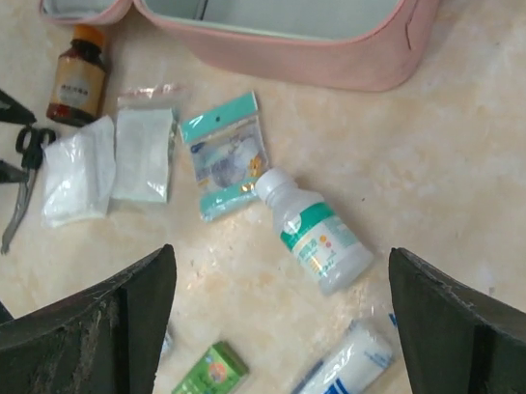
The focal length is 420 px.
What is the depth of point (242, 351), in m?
0.341
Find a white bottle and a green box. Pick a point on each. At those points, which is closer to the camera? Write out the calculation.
White bottle: at (336, 258), depth ≈ 28.1 cm
Green box: at (219, 371), depth ≈ 32.7 cm
Comparison: 28.1 < 32.7
Closer to the camera: white bottle
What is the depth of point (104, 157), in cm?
42.2
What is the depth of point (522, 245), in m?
0.282
